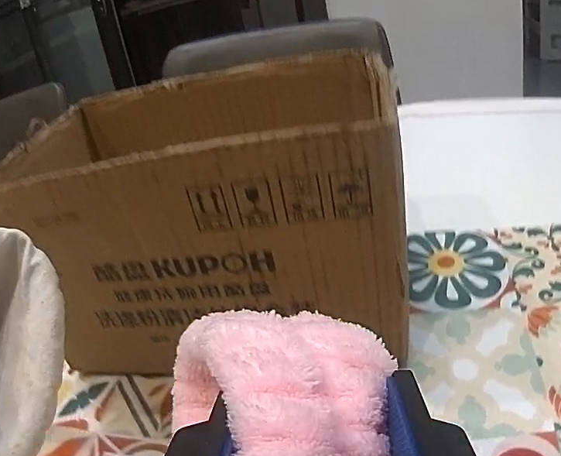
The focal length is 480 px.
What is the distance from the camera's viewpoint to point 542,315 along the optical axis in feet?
0.906

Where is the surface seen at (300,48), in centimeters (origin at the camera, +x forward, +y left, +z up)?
(69.1, -2.7, 27.3)

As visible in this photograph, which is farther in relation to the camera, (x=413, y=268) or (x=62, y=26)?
(x=62, y=26)

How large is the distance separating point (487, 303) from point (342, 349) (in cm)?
22.2

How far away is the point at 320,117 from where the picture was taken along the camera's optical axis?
1.097 feet

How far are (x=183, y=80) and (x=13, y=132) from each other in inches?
25.04

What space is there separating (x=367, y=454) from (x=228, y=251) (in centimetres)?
14.6

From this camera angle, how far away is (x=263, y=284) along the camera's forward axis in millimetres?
239

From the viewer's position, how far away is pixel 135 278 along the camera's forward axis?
247 millimetres

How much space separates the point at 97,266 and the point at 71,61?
1.706m

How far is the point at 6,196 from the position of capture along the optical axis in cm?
22.8

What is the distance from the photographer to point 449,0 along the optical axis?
1.227 m

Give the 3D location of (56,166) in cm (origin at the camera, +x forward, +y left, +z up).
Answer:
(31.8, 16.2, 4.6)

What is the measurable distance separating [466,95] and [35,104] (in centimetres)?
121.4

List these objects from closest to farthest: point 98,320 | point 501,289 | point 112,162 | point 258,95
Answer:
point 112,162
point 98,320
point 501,289
point 258,95

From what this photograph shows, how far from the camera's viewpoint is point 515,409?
8.88 inches

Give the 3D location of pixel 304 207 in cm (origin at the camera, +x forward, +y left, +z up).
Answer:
(21.0, -1.0, 0.9)

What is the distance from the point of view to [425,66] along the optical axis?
1.360 m

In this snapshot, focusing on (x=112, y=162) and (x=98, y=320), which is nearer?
(x=112, y=162)

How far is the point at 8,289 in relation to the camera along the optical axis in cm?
15.2

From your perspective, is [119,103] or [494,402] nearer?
[494,402]

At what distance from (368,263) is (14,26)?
75.88 inches

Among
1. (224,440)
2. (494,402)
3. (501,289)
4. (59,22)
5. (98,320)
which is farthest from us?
(59,22)
